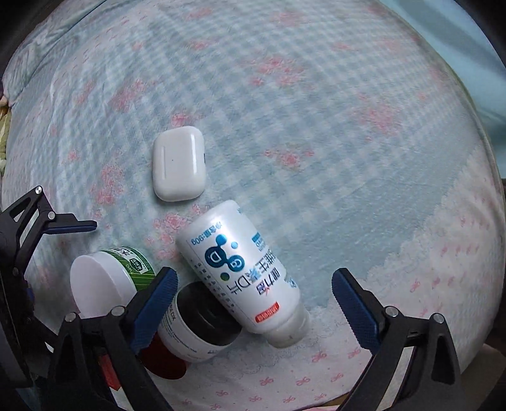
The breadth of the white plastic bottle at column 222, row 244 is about 44 millimeters.
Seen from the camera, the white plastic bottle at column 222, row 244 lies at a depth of 103 millimeters.
